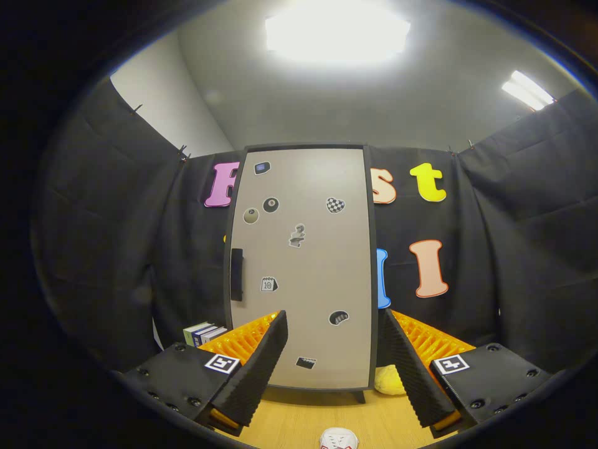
From the camera, how far is pixel <427, 277>? Measure in mm. Roughly is fine. Digits only.
744
ok so pixel <480, 303> and the dark handle, which one is further away from the camera in this shot
pixel <480, 303>
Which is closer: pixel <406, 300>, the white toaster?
Not visible
